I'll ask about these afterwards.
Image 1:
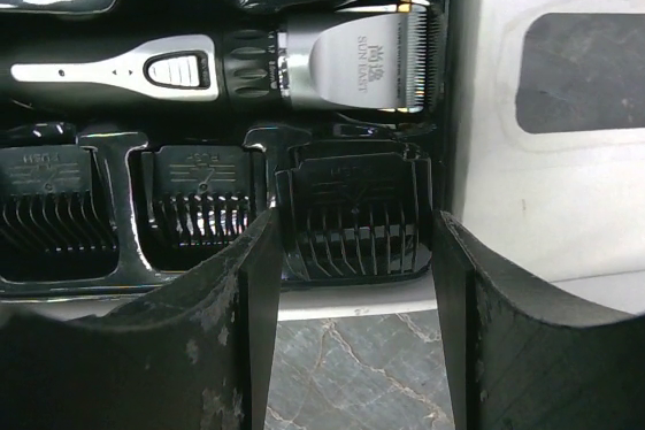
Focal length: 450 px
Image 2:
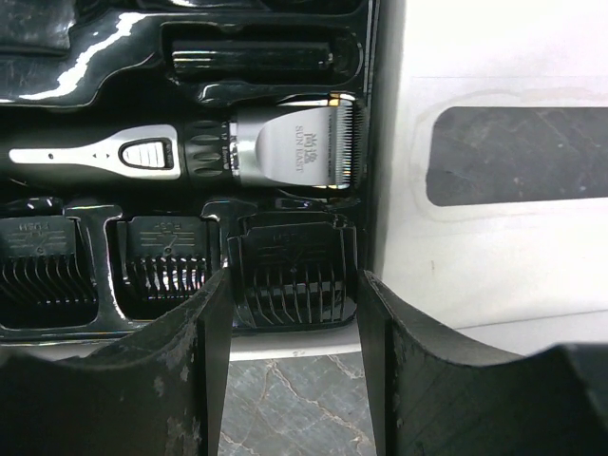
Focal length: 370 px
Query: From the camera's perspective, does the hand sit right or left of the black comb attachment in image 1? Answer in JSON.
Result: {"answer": "right"}
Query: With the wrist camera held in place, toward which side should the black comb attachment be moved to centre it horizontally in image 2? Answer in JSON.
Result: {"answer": "right"}
